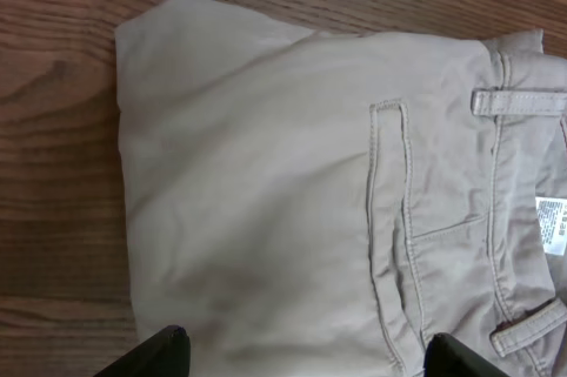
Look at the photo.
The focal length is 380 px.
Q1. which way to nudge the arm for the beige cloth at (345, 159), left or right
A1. Right!

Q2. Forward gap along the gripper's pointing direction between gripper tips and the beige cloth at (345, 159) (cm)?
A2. The beige cloth at (345, 159) is 10.1 cm ahead.

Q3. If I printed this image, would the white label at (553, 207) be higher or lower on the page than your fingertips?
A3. In the image, the white label at (553, 207) appears higher than the fingertips.

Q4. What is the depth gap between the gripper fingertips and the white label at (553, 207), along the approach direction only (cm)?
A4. The white label at (553, 207): 14.4 cm.

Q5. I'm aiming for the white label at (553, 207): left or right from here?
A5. Looks like right.

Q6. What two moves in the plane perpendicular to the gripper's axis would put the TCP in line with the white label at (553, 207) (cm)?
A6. Go 15.2 cm to the right and 2.9 cm down.

